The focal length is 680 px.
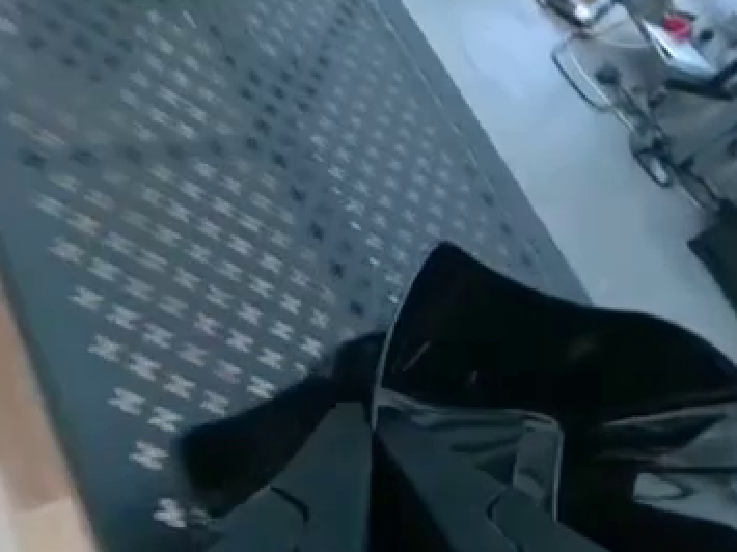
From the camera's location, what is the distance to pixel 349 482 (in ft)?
0.250

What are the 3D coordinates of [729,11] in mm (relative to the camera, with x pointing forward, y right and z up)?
(3658, 1806, 1326)

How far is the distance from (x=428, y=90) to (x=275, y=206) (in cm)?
12.3

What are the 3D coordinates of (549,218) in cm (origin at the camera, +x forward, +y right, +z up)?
(221.4, 56.3, 17.6)

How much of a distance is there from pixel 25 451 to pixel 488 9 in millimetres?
2783

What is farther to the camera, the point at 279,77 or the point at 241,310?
the point at 279,77

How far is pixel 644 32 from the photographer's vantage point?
3079mm

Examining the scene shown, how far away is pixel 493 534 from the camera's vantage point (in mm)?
65

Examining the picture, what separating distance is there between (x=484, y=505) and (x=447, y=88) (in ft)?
0.944

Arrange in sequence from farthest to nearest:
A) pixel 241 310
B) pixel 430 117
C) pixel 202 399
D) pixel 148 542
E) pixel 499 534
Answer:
pixel 430 117 > pixel 241 310 > pixel 202 399 > pixel 148 542 > pixel 499 534

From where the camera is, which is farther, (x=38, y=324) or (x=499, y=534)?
(x=38, y=324)

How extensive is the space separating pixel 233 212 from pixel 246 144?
0.108ft

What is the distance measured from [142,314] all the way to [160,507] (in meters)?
0.055

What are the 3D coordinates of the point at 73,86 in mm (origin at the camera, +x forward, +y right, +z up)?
(218, -97, 63)

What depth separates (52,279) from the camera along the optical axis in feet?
0.588

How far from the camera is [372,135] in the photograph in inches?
11.35

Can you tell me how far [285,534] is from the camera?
0.207 feet

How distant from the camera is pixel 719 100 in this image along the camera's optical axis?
3.049 meters

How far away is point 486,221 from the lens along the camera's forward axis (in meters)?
0.299

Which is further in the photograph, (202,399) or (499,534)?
(202,399)

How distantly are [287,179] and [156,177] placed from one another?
0.051 metres

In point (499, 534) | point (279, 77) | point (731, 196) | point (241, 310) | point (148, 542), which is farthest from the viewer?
point (731, 196)

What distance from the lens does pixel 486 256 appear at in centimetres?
28.7
